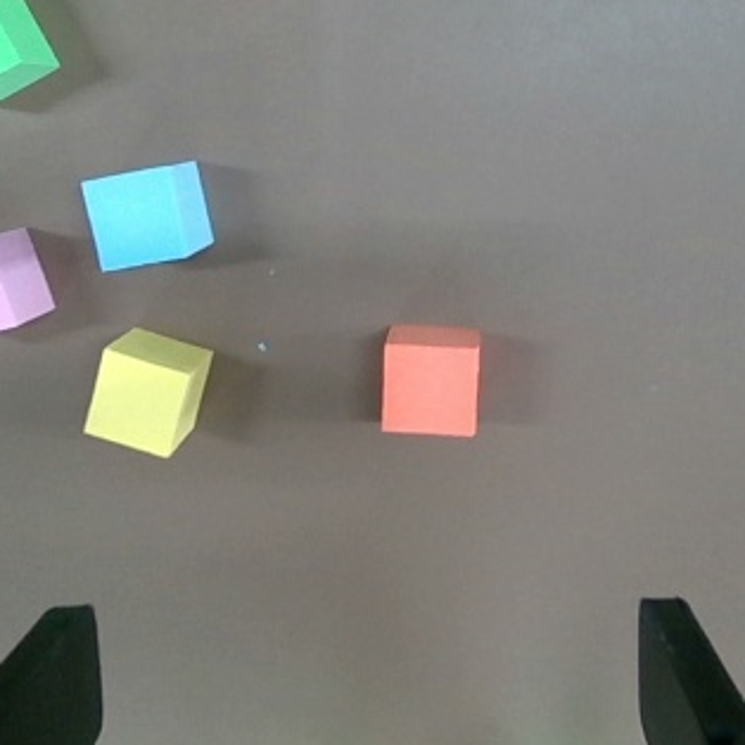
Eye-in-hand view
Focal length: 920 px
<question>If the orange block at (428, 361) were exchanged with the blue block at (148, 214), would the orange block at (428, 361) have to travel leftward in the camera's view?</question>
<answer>Yes</answer>
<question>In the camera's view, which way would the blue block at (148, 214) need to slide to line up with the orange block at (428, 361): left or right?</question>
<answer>Right</answer>
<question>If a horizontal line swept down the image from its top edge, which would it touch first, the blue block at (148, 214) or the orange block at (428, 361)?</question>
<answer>The blue block</answer>
